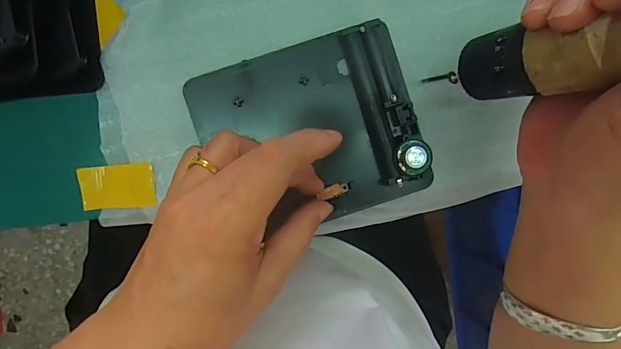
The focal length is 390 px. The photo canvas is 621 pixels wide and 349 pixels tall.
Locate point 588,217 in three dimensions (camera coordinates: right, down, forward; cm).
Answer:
(11.7, 1.8, 16.4)

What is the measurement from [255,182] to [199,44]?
0.123 m

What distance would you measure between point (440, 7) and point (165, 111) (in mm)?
186

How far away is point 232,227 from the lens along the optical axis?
165 mm

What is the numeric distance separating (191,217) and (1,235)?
3.470ft

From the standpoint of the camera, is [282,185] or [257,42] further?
[257,42]

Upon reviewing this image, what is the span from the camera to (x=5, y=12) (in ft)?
0.570

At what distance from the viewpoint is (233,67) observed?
9.48 inches

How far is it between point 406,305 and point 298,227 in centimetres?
20.5

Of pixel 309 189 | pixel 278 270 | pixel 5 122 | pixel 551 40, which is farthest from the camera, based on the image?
pixel 5 122

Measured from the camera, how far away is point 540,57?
161mm

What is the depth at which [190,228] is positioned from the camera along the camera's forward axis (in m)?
0.166

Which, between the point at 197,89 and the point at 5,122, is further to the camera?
the point at 5,122

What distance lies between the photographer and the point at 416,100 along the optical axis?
25.1 centimetres

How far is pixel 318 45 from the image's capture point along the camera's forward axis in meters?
0.245

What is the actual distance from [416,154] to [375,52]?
0.219 feet

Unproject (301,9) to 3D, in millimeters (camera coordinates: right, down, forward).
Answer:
(-6, -103, 242)

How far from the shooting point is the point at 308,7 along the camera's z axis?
24.3cm

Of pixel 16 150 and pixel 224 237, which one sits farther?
pixel 16 150

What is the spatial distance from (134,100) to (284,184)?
0.127m

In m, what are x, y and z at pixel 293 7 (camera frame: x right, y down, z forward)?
(-0.011, -0.104, 0.241)

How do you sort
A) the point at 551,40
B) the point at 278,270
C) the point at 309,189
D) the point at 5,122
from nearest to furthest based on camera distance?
the point at 551,40 < the point at 278,270 < the point at 309,189 < the point at 5,122

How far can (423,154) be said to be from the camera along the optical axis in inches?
9.00
